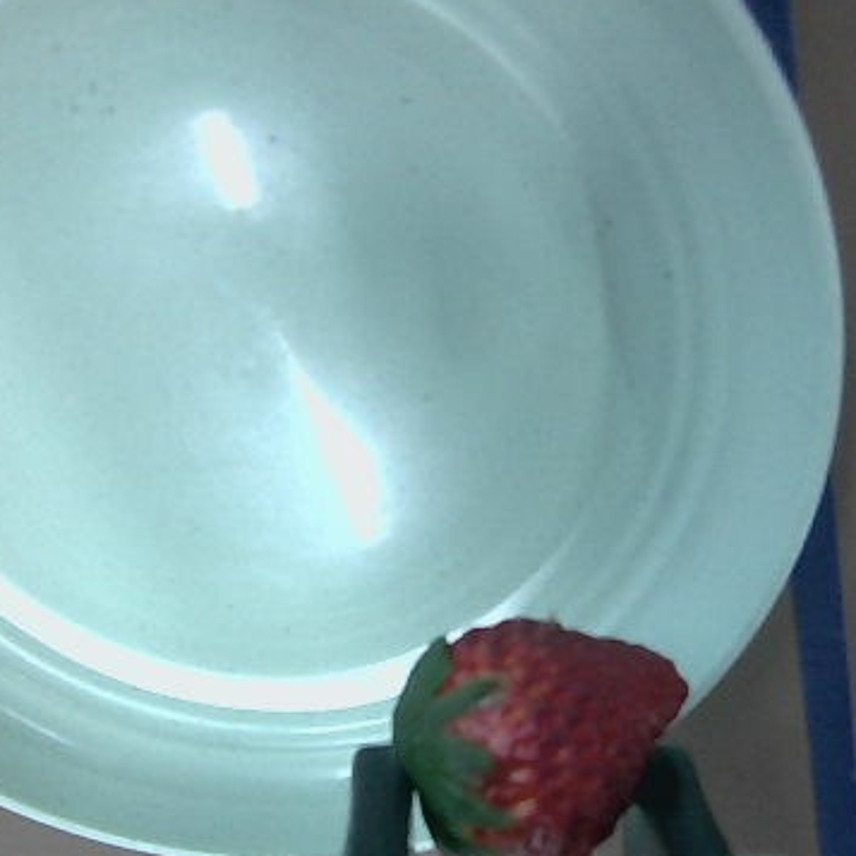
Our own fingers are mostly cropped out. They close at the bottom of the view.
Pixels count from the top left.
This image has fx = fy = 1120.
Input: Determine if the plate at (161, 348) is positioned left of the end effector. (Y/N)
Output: Y
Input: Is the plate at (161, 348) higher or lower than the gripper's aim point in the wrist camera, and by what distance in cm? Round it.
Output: 6 centimetres up
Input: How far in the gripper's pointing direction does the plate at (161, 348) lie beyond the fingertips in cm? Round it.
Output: 4 centimetres
